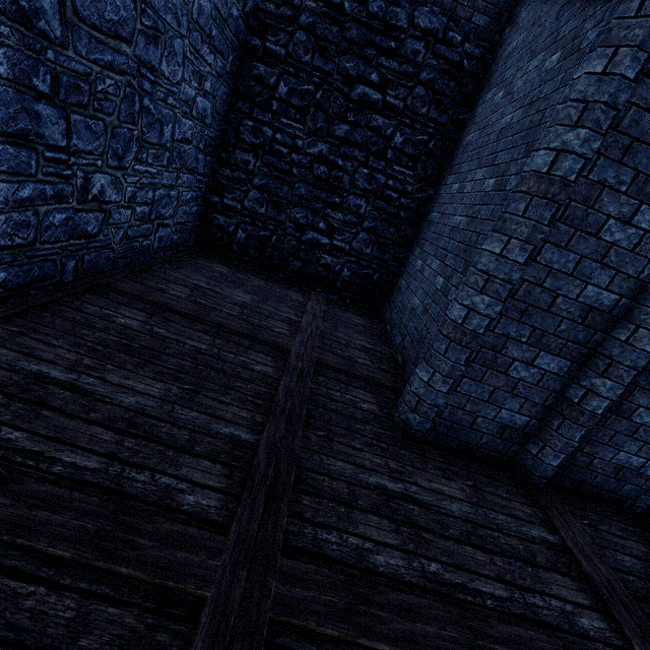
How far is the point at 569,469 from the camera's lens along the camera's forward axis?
383cm

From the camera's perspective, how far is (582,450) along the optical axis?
3721 mm

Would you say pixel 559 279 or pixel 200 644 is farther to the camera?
pixel 559 279

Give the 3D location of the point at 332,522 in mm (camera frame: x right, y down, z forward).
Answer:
(56, 1451, 2387)

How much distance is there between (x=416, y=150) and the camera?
7062 millimetres

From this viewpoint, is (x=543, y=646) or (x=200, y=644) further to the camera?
(x=543, y=646)

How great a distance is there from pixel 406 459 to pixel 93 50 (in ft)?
17.1

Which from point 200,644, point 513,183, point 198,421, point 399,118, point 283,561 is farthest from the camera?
point 399,118

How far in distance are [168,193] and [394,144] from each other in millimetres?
4689

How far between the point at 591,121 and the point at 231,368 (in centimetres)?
395

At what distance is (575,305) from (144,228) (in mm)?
5918

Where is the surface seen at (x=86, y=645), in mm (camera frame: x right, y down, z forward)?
(-1036, 1393, 1413)

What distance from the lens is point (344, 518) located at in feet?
8.05

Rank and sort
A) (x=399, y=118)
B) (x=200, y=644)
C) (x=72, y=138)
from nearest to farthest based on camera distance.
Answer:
1. (x=200, y=644)
2. (x=72, y=138)
3. (x=399, y=118)

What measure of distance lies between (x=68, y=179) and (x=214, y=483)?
3576mm

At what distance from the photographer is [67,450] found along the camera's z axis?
2.15m

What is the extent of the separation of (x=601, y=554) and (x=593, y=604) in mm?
764

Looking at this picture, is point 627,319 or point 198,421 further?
point 627,319

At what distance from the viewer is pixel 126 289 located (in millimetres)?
4328

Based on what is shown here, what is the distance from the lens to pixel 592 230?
288 cm

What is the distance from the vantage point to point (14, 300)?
340 centimetres

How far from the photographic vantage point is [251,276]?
685 centimetres

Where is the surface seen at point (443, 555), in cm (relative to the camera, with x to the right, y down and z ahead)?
(90, 175, 247)
